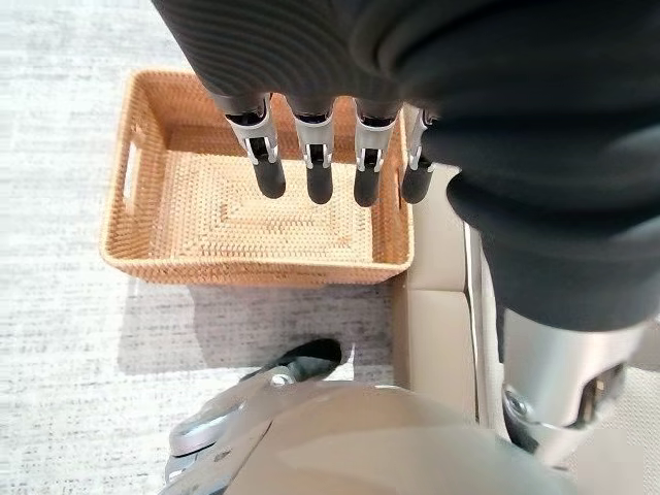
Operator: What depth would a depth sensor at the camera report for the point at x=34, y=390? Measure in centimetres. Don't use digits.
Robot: Fifty-two centimetres
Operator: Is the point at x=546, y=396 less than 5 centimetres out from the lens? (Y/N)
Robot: N
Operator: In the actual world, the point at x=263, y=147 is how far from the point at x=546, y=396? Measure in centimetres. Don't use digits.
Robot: Thirteen centimetres
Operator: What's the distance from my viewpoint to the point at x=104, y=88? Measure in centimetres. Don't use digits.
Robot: Sixty-six centimetres
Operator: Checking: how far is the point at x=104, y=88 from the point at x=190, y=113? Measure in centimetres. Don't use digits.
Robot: Thirty-three centimetres
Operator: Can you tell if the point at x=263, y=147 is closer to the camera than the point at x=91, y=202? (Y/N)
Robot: Y
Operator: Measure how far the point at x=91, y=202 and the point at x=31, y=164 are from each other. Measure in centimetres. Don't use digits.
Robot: Fourteen centimetres
